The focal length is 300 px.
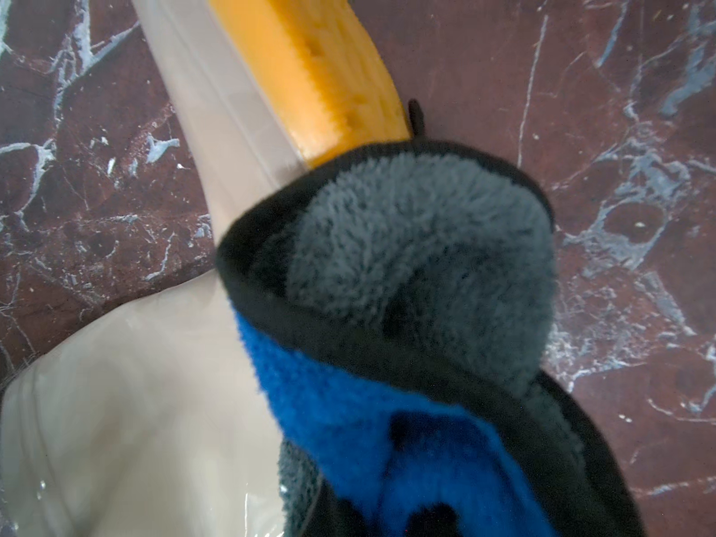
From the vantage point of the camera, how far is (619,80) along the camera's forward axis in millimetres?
116

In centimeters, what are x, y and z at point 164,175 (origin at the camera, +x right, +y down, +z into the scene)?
(-11.3, -5.1, 18.2)

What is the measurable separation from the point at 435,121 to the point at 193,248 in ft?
0.495

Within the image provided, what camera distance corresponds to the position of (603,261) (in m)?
0.127

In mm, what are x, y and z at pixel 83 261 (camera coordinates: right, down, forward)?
(-184, -4, 210)

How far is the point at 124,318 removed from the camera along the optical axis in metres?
0.205

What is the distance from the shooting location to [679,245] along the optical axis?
119 mm

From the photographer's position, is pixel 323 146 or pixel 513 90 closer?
pixel 323 146

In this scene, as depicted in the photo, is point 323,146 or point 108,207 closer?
point 323,146

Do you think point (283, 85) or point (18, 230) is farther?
point (18, 230)

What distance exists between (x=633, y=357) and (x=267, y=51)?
6.93 inches

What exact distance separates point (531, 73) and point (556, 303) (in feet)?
0.309

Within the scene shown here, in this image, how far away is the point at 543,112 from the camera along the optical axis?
0.125 meters

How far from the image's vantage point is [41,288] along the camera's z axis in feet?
0.741

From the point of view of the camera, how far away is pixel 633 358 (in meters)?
0.130

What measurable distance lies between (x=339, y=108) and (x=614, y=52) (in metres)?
0.125

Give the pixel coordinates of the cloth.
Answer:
(411, 260)

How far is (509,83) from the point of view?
12.6 cm
